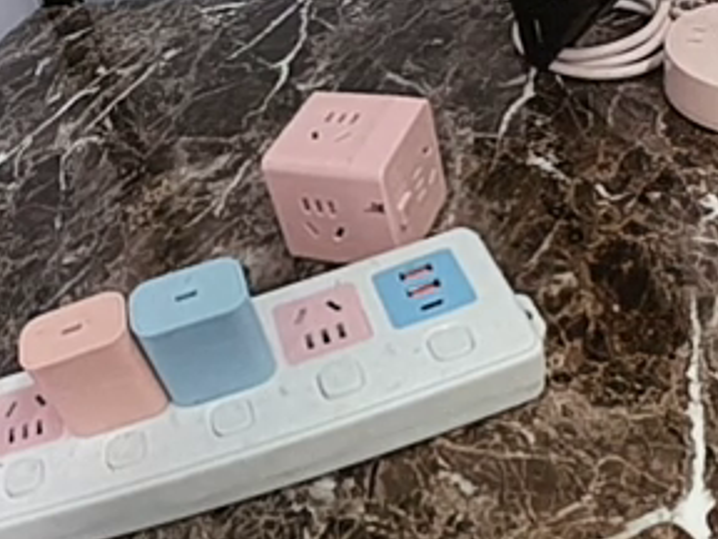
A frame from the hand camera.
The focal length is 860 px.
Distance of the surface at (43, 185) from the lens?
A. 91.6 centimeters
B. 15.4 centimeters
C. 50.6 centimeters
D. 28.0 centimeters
C. 50.6 centimeters
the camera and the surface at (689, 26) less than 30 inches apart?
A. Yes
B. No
A. Yes
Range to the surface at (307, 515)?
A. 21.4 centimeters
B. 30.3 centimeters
B. 30.3 centimeters
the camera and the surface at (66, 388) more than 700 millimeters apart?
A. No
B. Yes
A. No
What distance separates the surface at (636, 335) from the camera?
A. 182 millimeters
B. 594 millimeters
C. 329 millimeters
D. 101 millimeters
C. 329 millimeters
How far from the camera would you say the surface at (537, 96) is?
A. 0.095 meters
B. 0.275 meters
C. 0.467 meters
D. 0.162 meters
C. 0.467 meters
